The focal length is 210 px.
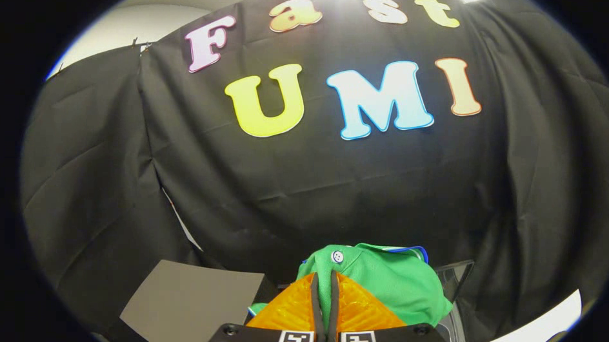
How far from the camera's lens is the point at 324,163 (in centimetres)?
83.2

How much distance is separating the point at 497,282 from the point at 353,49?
4.654ft

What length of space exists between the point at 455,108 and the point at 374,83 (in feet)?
1.15

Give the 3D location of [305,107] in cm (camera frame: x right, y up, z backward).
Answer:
(-0.2, 28.9, -80.0)

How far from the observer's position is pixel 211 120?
0.83 meters

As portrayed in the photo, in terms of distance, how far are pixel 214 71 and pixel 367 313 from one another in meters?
1.02

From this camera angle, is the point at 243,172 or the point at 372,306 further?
the point at 243,172

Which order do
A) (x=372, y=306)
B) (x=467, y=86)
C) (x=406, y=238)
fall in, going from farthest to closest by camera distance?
(x=406, y=238) → (x=467, y=86) → (x=372, y=306)

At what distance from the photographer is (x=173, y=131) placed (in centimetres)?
82.8

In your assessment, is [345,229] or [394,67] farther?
[345,229]

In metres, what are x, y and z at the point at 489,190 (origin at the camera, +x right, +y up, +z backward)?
(0.888, -0.081, -0.727)

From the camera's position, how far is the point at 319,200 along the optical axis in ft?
2.84

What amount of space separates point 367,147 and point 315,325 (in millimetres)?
771

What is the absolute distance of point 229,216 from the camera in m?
0.94

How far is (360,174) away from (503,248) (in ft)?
2.80

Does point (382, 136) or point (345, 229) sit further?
point (345, 229)

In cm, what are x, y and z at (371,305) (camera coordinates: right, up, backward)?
(3.2, -7.7, -8.1)

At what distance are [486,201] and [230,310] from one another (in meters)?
1.16

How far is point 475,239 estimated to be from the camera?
82.6cm

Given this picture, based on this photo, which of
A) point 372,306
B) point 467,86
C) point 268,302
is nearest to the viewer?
point 372,306

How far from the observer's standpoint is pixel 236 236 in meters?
0.95

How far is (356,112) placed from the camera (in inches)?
29.85

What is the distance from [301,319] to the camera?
0.243 ft
